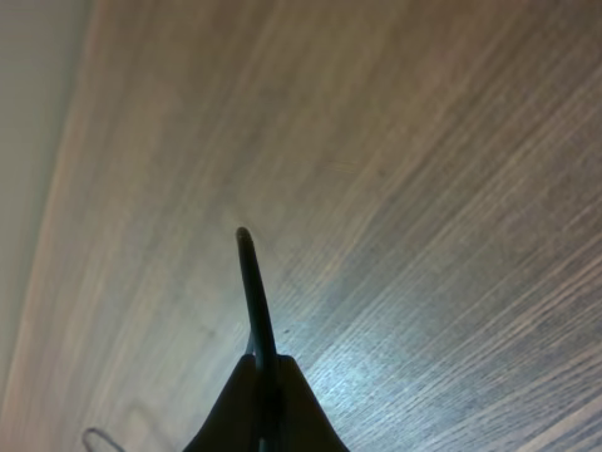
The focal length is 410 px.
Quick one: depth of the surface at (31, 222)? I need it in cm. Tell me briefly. From the viewpoint of this photo, the surface at (31, 222) is 53.1 cm away.
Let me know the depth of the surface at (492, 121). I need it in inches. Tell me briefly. In this image, the depth of the surface at (492, 121) is roughly 7.3 in.
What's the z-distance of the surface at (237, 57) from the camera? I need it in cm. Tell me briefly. The camera sees the surface at (237, 57) at a depth of 28.0 cm.
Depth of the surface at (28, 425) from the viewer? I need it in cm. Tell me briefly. In this image, the depth of the surface at (28, 425) is roughly 62.4 cm.
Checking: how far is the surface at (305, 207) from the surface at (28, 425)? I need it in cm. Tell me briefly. The distance from the surface at (305, 207) to the surface at (28, 425) is 67.0 cm.
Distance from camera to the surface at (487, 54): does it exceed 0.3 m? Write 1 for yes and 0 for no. 0
